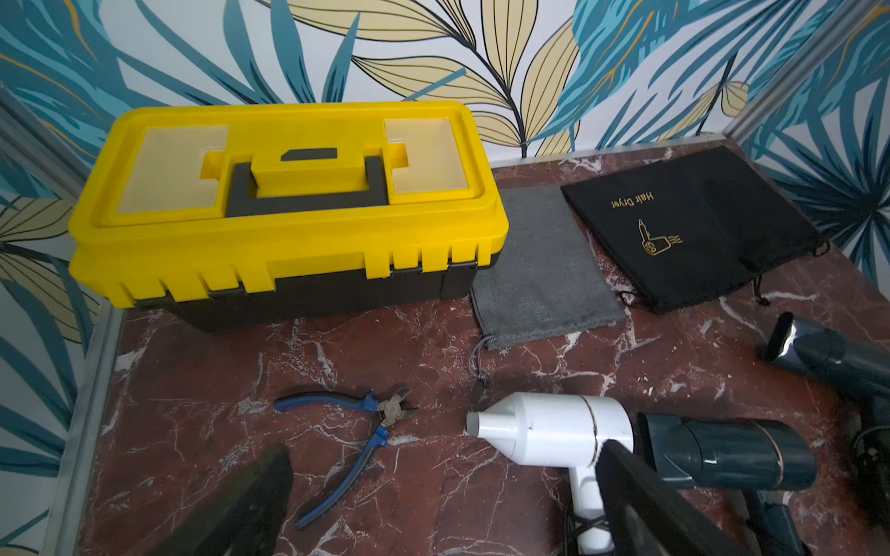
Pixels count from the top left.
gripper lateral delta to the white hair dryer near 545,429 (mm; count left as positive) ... -98
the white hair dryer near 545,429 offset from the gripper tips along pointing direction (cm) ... 14
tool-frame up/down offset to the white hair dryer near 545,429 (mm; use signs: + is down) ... 172
